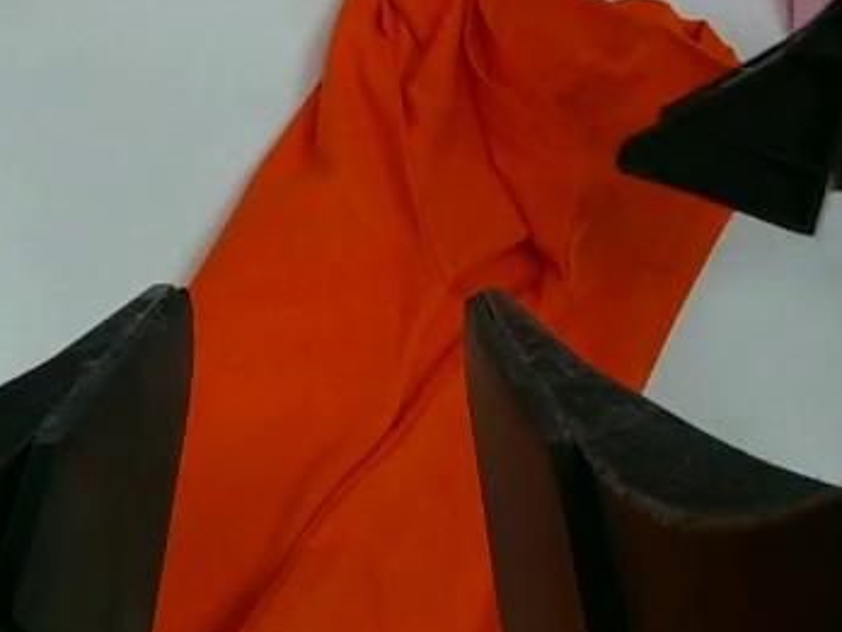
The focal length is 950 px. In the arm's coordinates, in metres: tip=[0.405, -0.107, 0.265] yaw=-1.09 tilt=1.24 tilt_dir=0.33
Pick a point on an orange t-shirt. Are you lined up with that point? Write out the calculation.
Orange t-shirt: at (443, 170)
Where the gripper would land, going straight down: (94, 426)
Error right in the picture: about 0.148 m
Error up in the picture: about 0.122 m
Picture right, in the arm's axes = (cos(yaw), sin(yaw)) = (cos(-1.09), sin(-1.09)) = (0.462, -0.887)
Picture up, in the arm's axes = (-sin(yaw), cos(yaw)) = (0.887, 0.462)
Move = error right * picture right + error up * picture up = 0.148 * (0.462, -0.887) + 0.122 * (0.887, 0.462) = (0.177, -0.075) m
Goal = tip + move = (0.405, -0.107) + (0.177, -0.075) = (0.582, -0.182) m
Distance to move = sqrt(0.177^2 + (-0.075)^2) = 0.192 m
Lined up (within 0.02 m)? 0.192 >= 0.02, so no
